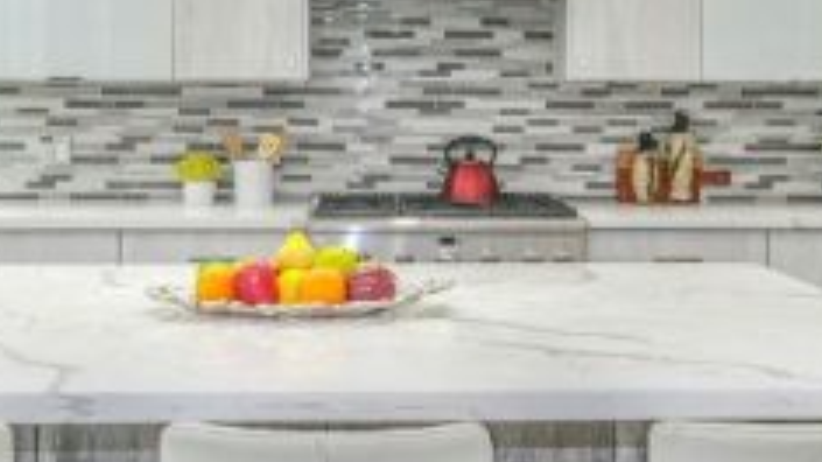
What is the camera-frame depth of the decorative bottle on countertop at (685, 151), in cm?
502.0
